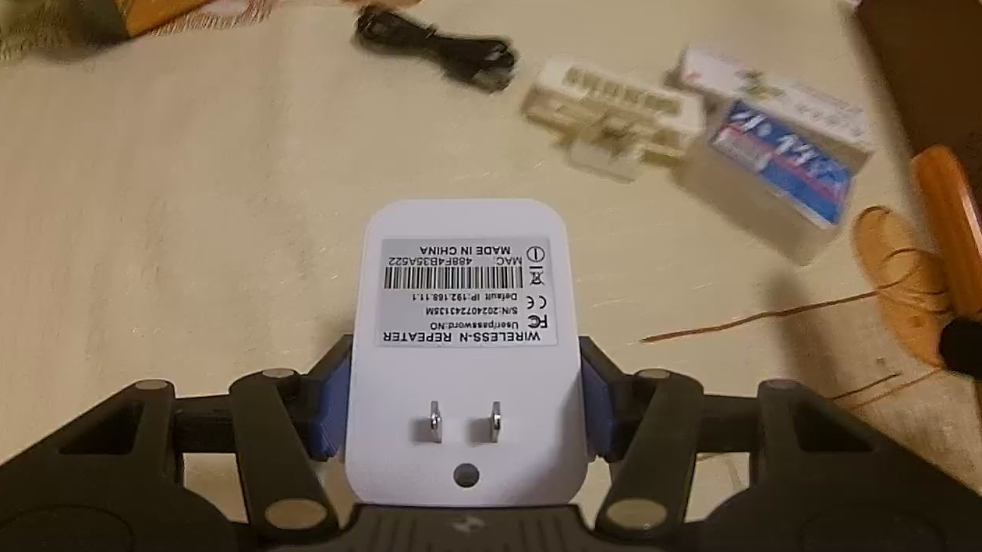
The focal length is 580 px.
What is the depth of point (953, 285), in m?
0.146
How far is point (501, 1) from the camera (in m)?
0.369
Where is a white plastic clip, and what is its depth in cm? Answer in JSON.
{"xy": [612, 109], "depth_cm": 27.1}
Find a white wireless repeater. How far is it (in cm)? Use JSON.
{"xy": [464, 335], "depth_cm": 13.5}
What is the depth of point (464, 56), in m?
0.310
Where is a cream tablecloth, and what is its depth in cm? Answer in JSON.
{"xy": [171, 195], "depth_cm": 26.2}
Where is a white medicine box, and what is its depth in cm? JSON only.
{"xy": [772, 86], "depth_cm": 30.1}
